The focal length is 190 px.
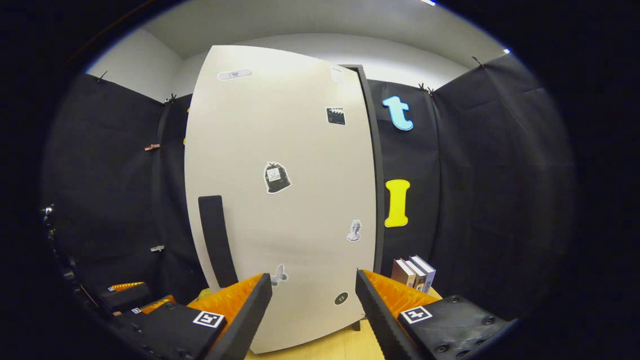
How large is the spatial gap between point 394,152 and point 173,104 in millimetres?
1268

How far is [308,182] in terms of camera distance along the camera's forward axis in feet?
0.94

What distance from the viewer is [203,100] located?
19.9 cm

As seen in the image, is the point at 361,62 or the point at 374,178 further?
the point at 361,62

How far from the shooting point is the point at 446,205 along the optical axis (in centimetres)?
84.6

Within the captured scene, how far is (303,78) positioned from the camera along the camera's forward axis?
28.5 cm

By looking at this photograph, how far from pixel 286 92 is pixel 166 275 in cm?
114.5

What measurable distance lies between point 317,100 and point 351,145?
115 mm

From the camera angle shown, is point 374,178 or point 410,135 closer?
point 374,178

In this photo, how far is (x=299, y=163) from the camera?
278mm

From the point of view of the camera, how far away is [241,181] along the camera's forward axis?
0.23 meters

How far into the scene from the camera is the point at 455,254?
69.9cm

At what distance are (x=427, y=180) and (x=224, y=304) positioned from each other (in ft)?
3.52

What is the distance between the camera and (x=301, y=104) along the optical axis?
0.28m

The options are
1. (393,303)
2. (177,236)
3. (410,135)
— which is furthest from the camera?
(410,135)

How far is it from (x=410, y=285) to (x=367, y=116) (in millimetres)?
573

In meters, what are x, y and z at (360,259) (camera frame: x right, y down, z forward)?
(0.089, 0.188, 0.342)

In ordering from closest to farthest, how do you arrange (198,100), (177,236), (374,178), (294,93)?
(198,100), (294,93), (374,178), (177,236)

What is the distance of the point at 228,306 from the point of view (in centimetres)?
7.3

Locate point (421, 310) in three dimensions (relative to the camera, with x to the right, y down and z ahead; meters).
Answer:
(0.056, 0.075, 0.059)

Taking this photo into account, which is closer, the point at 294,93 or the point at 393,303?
the point at 393,303

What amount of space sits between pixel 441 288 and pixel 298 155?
1170 millimetres

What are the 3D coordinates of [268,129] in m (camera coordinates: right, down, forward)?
(-0.076, -0.086, 0.253)
